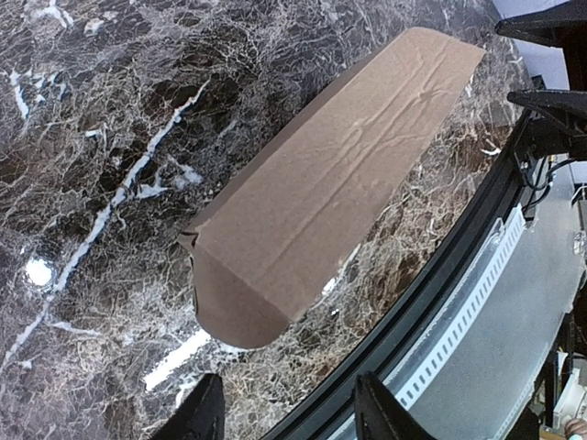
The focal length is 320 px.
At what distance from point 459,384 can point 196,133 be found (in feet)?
1.359

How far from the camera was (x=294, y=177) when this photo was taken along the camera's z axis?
0.382 ft

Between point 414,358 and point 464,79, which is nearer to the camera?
point 464,79

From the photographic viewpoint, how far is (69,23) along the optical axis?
156 mm

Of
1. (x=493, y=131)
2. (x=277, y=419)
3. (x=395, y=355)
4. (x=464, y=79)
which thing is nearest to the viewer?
(x=464, y=79)

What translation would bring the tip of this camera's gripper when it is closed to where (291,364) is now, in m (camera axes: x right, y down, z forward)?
(0.002, 0.059, 0.139)

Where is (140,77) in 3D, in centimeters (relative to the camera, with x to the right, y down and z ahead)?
(-9.8, -9.7, 18.2)

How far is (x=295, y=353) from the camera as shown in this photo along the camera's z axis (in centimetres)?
23.2

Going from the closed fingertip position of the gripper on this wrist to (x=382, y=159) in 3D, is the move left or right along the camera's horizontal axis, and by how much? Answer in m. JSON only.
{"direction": "right", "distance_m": 0.034}

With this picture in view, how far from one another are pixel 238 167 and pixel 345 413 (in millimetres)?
239

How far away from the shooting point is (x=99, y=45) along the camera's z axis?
168 mm

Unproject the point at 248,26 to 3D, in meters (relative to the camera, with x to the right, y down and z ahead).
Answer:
(-0.029, -0.152, 0.212)

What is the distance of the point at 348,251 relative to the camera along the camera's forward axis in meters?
0.097

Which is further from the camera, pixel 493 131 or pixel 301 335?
pixel 493 131

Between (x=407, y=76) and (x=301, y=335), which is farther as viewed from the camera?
(x=301, y=335)

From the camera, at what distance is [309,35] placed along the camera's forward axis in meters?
0.234

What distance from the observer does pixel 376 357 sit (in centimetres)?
26.7

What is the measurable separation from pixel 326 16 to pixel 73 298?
30.0 cm

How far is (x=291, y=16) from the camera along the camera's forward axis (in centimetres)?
22.7

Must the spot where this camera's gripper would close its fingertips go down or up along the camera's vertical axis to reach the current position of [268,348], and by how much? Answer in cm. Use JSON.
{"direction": "down", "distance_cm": 4.2}

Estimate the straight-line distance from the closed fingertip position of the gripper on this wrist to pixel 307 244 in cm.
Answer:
4.8

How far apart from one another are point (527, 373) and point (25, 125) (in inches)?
31.42

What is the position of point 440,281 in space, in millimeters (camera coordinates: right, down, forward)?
(163, 64, 301)

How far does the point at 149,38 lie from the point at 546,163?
1.960 feet

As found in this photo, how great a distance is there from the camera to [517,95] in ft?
0.478

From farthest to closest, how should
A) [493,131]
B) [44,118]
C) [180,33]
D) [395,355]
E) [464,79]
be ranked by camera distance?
[493,131]
[395,355]
[180,33]
[44,118]
[464,79]

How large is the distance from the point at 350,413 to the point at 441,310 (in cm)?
14.3
